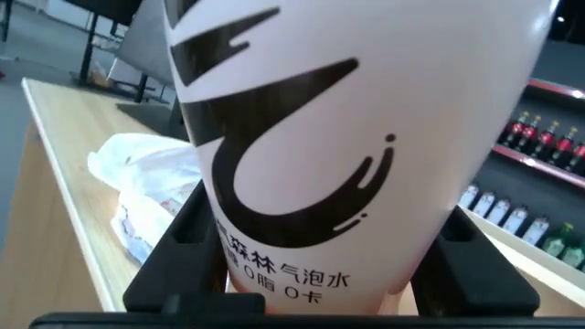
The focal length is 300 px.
- Please tell me the depth of the surface at [167, 281] as seen from the camera. Report lengths in cm.
- 6.9 centimetres or so.
- How far off is the bottle at [347, 156] from whoever took this picture? Report lengths in cm.
- Roughly 5.1 centimetres from the viewpoint.
- closest to cam between the surface at [463, 272] and the surface at [149, 33]?
- Looks like the surface at [463, 272].
- Depth to the surface at [264, 241], please. Report lengths in cm.
- Looks like 6.5 centimetres.
- I'd like to know the distance between the bottle at [347, 156] and the surface at [453, 271]. Report lengths in cm.
- About 4.5 centimetres, straight-line.
